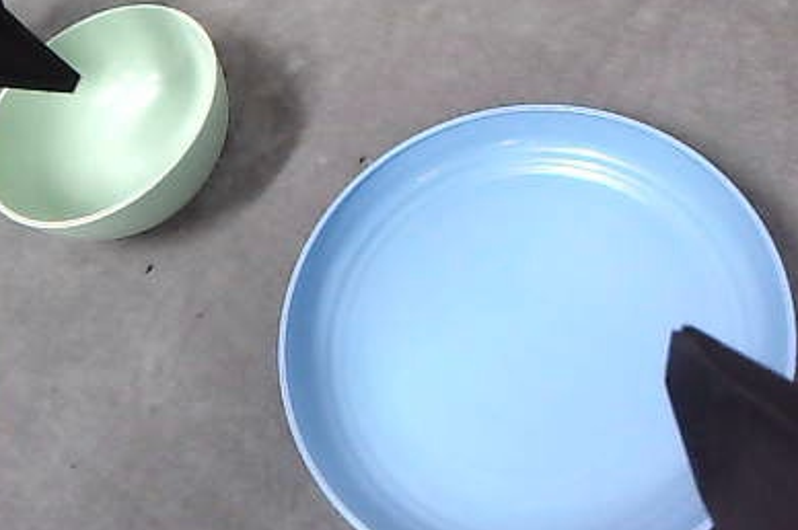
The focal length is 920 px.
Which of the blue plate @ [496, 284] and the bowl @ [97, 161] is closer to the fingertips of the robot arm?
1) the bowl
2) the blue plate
2
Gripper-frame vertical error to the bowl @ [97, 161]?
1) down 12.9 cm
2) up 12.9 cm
1
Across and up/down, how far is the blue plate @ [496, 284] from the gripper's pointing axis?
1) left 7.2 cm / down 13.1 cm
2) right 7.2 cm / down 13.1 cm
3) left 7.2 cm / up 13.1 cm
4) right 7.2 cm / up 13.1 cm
2
